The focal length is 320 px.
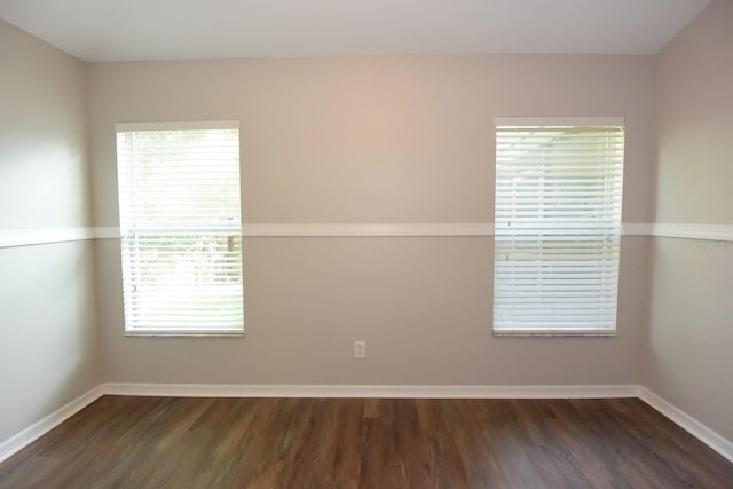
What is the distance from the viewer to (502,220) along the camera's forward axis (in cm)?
226

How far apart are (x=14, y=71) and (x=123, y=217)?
3.13ft

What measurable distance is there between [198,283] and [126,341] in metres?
0.69

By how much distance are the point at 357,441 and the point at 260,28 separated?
8.29 feet

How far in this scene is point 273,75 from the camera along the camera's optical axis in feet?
7.26

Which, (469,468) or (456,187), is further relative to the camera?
(456,187)

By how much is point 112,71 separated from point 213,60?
72 centimetres

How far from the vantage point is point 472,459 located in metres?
1.73

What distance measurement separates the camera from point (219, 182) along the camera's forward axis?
228 cm

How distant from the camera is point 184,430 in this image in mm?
1994

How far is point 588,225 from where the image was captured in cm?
226

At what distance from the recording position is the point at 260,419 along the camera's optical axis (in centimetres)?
207

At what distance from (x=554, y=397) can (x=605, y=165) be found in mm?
1659

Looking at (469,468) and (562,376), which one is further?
(562,376)

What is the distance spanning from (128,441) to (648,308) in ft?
11.3

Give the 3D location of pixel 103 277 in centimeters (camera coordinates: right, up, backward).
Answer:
(-190, -24, -234)

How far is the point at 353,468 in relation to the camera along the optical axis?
167 cm

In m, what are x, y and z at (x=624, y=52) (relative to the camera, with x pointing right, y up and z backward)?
(1.71, 1.28, -2.15)

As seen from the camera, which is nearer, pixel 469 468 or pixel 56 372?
pixel 469 468

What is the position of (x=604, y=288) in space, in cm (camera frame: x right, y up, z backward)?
(168, -31, -230)

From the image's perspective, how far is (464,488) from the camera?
154 centimetres
